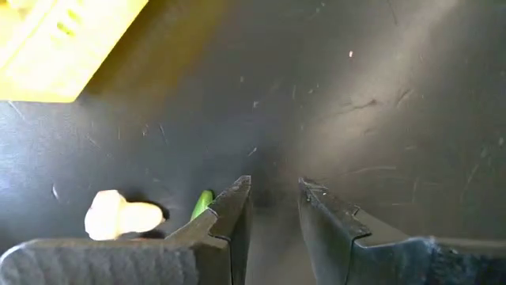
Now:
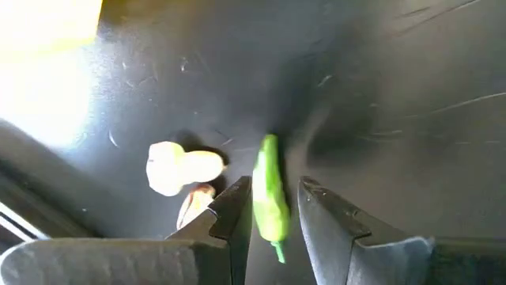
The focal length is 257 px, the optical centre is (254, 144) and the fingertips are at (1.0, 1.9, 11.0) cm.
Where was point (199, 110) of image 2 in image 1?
[151, 167]
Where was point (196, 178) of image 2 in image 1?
[134, 228]
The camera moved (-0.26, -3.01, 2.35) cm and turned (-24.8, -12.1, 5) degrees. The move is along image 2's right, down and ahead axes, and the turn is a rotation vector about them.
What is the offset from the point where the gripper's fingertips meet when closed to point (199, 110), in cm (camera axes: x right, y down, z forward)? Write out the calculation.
Match in image 1: (151, 167)
Lens distortion: small
With the camera's turn undone = (151, 167) rotated by (24.8, 12.1, -5) degrees = (205, 61)
Parallax in y = 61 - 110 = -49 px
Pixels from centre = 61 - 144 = -83 px
Depth = (focal length * move down - pixels from centre * move ahead) / parallax = (257 * (-3.01) - (-83) * 2.35) / (-49) = (-773.57 - (-195.05)) / (-49) = -578.52 / (-49) = 11.8 cm
Right of the camera = (x - centre x) * depth / focal length = (199 - 254) * 11.8 / 257 = -2.5 cm
Down from the camera = (y - centre y) * depth / focal length = (110 - 144) * 11.8 / 257 = -1.6 cm
Offset = (right, down, depth) - fingertips = (-2.5, -1.6, 11.8) - (1.0, 1.9, 11.0) = (-3.5, -3.5, 0.8) cm
Between the fingers? no
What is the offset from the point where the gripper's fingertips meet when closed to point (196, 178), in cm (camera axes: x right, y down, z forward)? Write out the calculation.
Match in image 1: (134, 228)
Lens distortion: small
With the camera's turn undone = (134, 228) rotated by (24.8, 12.1, -5) degrees = (202, 119)
Parallax in y = 119 - 178 = -59 px
Pixels from centre = 119 - 144 = -25 px
Depth = (focal length * move down - pixels from centre * move ahead) / parallax = (257 * (-3.01) - (-25) * 2.35) / (-59) = (-773.57 - (-58.75)) / (-59) = -714.82 / (-59) = 12.1 cm
Right of the camera = (x - centre x) * depth / focal length = (196 - 254) * 12.1 / 257 = -2.7 cm
Down from the camera = (y - centre y) * depth / focal length = (178 - 144) * 12.1 / 257 = 1.6 cm
Offset = (right, down, depth) - fingertips = (-2.7, 1.6, 12.1) - (1.0, 1.9, 11.0) = (-3.7, -0.3, 1.1) cm
Between the fingers? maybe
